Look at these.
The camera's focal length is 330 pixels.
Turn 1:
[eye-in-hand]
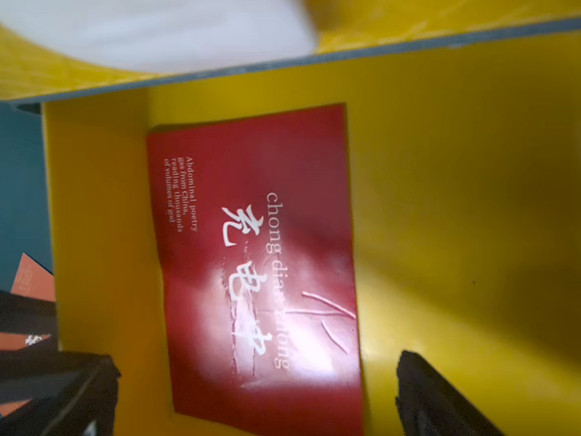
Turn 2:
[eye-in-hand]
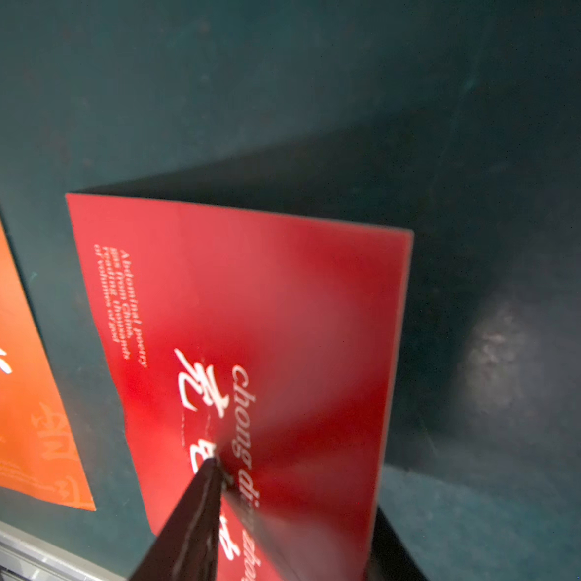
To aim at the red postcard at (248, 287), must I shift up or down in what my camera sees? Nudge it up.
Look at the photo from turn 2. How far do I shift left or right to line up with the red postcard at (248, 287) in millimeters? Looks like 4 millimeters to the left.
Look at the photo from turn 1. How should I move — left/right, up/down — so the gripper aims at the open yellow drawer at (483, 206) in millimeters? About 84 millimeters to the right and 31 millimeters up.
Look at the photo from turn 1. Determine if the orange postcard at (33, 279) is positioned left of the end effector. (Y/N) Y
